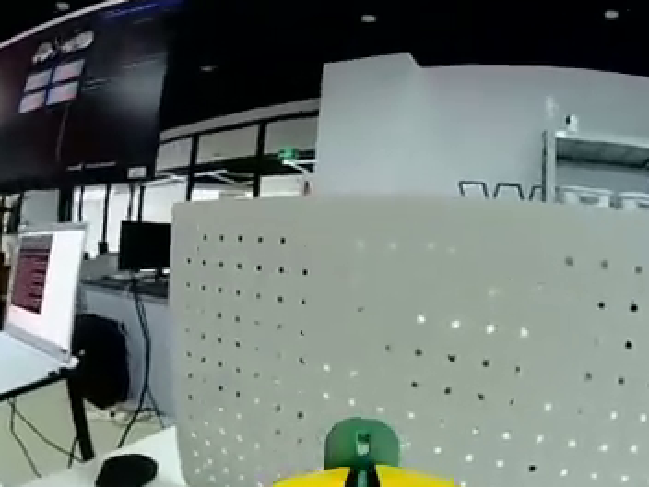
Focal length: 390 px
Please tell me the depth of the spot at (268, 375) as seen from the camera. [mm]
It's roughly 349 millimeters from the lens.
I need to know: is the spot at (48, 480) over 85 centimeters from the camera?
No.
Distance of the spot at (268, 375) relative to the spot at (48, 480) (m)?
About 0.396 meters apart.
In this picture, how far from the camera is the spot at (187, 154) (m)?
Around 4.773 meters.
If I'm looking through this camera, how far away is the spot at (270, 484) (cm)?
Somewhere near 34.9 centimeters.
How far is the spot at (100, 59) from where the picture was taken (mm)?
Estimated at 534 millimeters.
